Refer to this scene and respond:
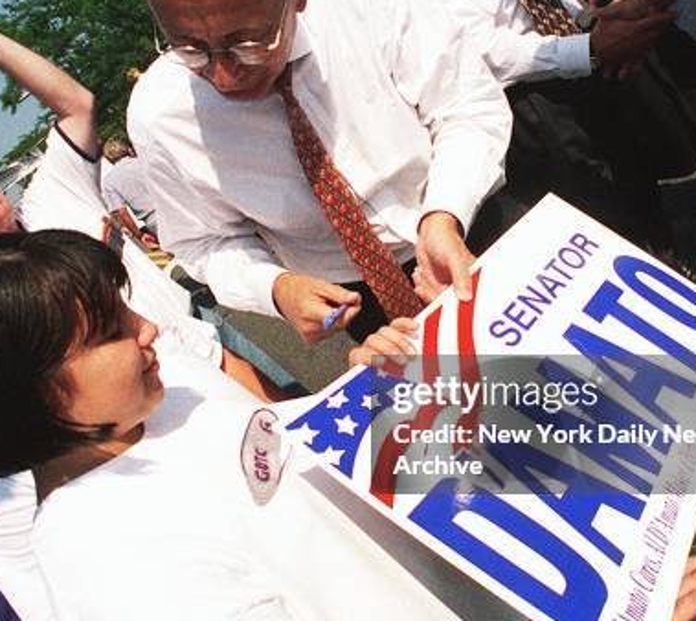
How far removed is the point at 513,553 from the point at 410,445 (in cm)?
21

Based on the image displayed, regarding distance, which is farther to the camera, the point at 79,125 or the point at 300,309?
the point at 79,125

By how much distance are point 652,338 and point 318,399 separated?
650 mm

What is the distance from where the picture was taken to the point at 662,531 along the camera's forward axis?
1.19m

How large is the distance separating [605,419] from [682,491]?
0.50 feet

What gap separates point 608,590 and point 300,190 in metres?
1.08

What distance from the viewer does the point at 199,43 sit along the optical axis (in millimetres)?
1359

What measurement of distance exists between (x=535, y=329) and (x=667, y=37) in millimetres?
1901

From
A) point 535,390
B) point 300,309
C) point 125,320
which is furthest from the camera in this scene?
point 300,309

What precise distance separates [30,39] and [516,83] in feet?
89.8

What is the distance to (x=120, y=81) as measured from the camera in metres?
23.5

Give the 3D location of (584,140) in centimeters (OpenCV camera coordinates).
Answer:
(73, -53, 230)

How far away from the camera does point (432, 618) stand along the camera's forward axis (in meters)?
1.16

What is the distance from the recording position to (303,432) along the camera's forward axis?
117 cm

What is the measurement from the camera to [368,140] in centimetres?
172

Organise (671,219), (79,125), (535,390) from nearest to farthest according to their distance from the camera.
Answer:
(535,390), (79,125), (671,219)

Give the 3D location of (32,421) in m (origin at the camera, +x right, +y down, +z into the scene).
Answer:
(-0.44, 0.16, 0.98)

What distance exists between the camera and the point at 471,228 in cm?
204

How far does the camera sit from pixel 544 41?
2265mm

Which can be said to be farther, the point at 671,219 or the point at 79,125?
the point at 671,219

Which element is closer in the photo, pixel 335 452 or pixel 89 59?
pixel 335 452

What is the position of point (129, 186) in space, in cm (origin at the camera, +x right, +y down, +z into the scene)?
(-174, -99, 554)

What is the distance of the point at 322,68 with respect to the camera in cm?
165
